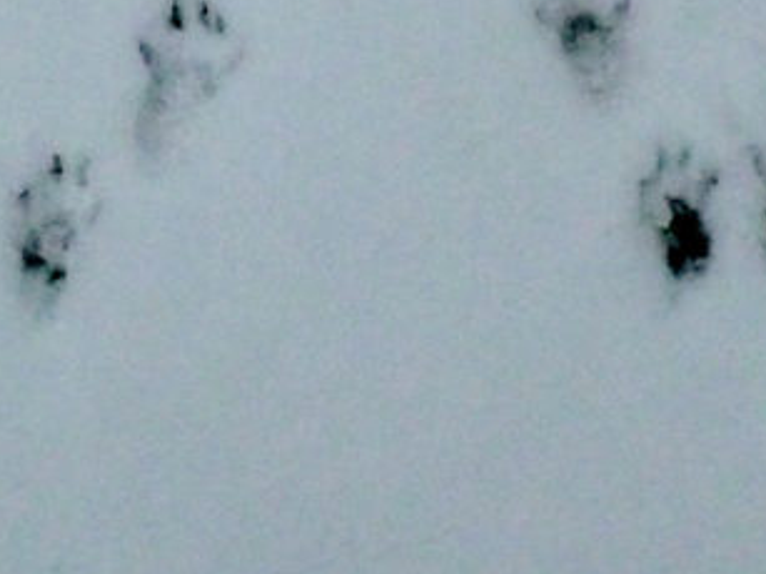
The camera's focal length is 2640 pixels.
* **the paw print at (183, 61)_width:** 1 inch
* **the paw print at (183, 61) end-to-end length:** 2 inches
